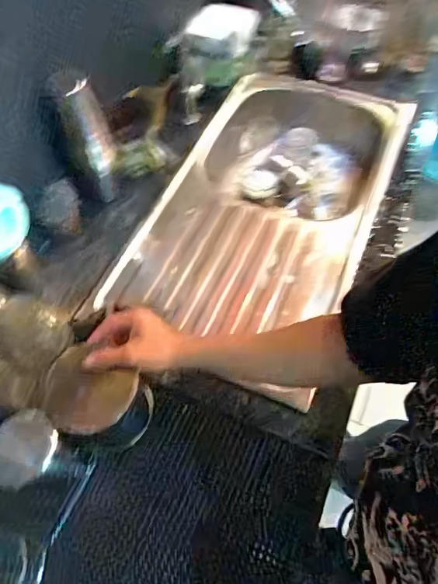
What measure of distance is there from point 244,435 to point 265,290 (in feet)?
0.792

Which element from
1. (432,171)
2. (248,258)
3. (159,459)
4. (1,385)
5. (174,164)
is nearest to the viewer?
(1,385)

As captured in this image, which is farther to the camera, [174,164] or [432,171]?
[432,171]

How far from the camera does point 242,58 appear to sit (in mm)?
1035

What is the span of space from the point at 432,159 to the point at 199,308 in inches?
55.20

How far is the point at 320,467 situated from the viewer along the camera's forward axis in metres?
0.620

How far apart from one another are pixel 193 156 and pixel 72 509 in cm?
68.7

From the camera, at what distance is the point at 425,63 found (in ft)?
3.688

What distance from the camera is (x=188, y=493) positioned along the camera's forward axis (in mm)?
616

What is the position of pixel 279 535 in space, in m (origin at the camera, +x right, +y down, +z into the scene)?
(0.081, 0.322, 0.590)

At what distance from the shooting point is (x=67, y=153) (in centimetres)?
76.0

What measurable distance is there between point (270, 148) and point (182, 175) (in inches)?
9.89

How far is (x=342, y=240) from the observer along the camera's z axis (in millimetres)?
820

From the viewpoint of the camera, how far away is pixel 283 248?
0.798 m

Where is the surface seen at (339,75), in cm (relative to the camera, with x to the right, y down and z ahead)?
(28.1, -50.4, 103.8)

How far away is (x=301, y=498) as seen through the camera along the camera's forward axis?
23.95 inches

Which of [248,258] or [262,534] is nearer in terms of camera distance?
[262,534]

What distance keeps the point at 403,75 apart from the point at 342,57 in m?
0.176

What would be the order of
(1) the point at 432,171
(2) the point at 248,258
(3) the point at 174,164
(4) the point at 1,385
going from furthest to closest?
(1) the point at 432,171, (3) the point at 174,164, (2) the point at 248,258, (4) the point at 1,385

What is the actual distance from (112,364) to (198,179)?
0.492 m

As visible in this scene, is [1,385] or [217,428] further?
[217,428]

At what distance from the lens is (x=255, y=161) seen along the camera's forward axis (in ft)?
3.377

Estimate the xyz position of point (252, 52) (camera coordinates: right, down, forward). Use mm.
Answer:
(78, -566, 1053)
